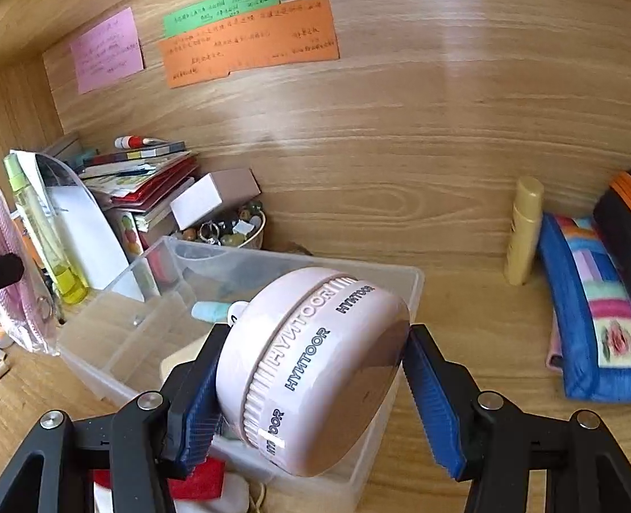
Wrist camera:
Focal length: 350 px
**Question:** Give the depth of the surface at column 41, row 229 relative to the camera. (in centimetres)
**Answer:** Approximately 34 cm.

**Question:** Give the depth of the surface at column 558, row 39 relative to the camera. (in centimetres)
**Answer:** Approximately 20 cm.

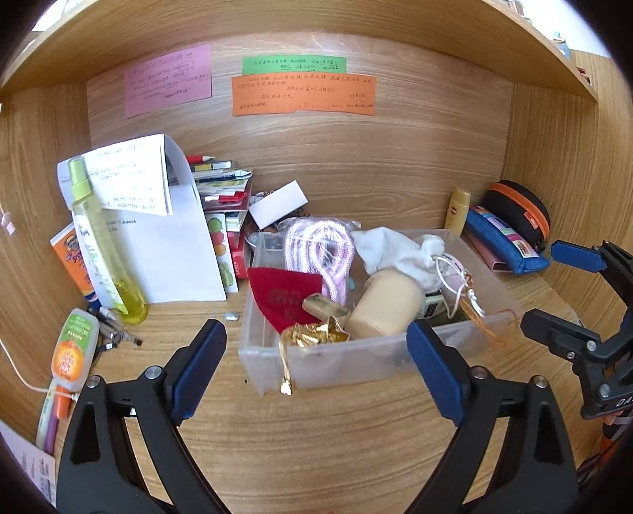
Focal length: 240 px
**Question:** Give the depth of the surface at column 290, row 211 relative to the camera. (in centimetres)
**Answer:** Approximately 30 cm.

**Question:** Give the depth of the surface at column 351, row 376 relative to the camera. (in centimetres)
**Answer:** Approximately 19 cm.

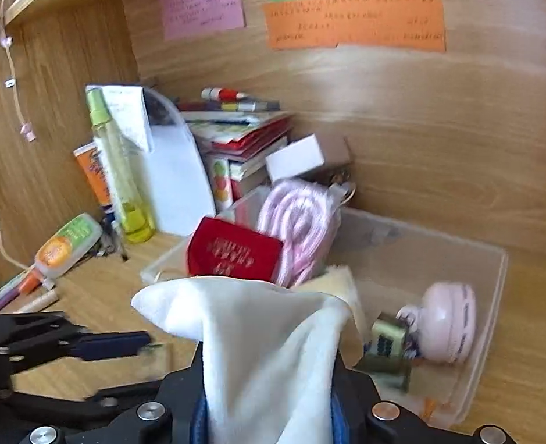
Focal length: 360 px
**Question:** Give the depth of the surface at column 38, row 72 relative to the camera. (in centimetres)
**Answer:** Approximately 39 cm.

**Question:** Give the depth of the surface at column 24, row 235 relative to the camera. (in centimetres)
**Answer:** Approximately 42 cm.

